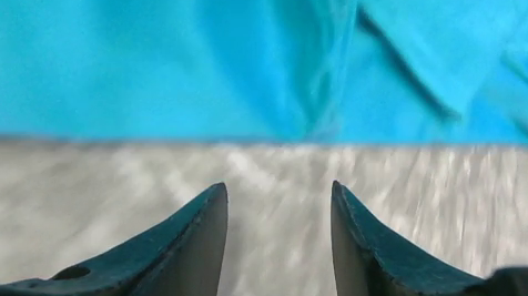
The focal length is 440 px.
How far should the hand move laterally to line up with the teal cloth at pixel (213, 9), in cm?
From here, 3.1 cm to the left.

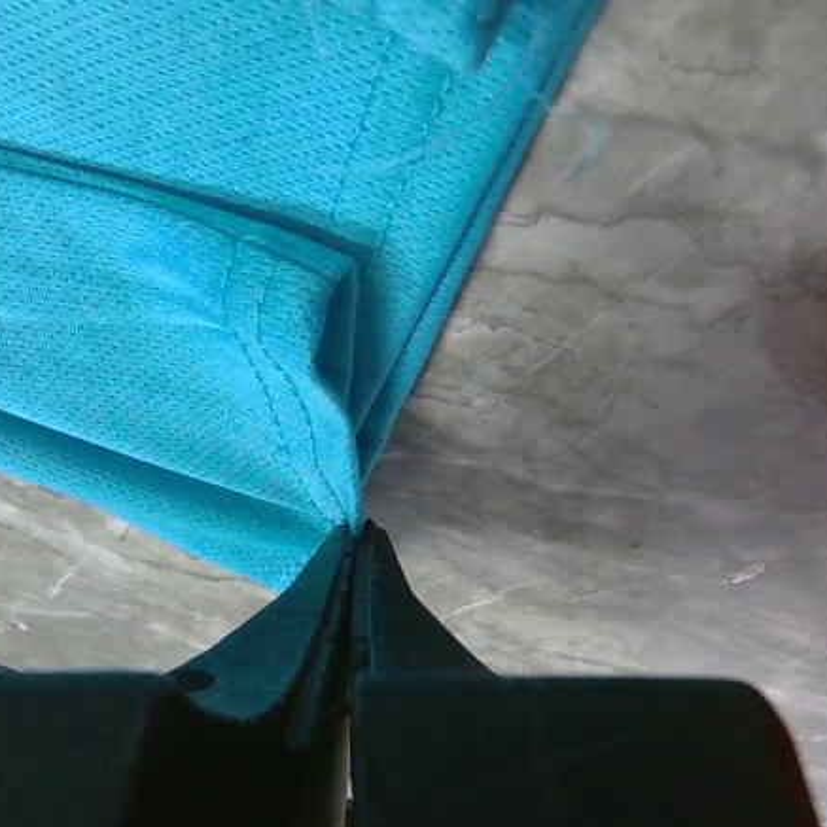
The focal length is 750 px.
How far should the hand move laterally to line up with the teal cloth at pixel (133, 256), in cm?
From here, 3.4 cm to the left.

